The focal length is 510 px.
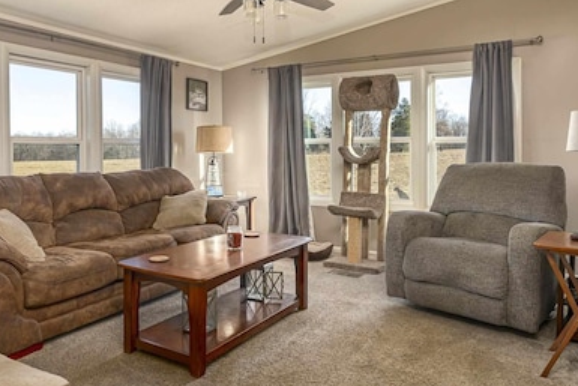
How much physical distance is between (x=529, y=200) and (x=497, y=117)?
1.40 m

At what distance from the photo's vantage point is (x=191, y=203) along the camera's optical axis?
4.55 metres

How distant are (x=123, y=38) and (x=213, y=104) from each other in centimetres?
160

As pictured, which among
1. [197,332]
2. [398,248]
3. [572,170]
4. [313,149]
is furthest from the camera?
[313,149]

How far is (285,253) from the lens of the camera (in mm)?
3235

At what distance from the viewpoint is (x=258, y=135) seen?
6.12 m

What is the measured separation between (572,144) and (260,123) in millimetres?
3535

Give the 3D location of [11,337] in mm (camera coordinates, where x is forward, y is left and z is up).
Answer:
(2585, 1490, -773)

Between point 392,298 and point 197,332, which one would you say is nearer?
point 197,332

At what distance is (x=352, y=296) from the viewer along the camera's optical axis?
156 inches

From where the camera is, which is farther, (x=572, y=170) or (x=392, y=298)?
(x=572, y=170)

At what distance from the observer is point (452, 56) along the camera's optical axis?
16.8 feet

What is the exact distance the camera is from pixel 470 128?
4.85 metres

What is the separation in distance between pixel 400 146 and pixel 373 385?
11.3 feet

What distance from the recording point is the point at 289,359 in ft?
8.83

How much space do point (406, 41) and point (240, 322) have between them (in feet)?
11.6

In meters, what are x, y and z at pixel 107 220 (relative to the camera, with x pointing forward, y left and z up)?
(4.08, 1.50, -0.22)

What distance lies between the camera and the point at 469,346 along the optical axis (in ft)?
9.65

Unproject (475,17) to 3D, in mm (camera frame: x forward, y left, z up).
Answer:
(5009, -1719, 1625)

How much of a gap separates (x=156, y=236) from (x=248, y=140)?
8.41 ft

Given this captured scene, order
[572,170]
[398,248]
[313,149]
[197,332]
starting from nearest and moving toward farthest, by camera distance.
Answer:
[197,332]
[398,248]
[572,170]
[313,149]

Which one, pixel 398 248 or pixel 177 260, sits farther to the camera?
pixel 398 248

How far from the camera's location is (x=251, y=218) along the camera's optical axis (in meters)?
5.70
